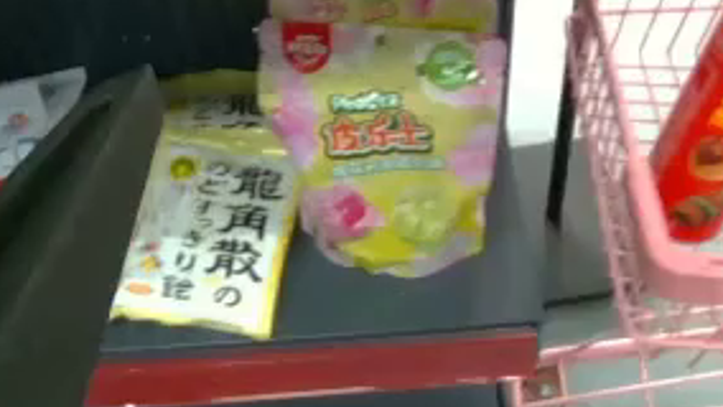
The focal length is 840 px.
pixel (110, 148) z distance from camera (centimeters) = 10.3
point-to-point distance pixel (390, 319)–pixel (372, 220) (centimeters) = 8.0
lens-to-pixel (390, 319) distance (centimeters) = 66.1
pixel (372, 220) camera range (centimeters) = 64.3
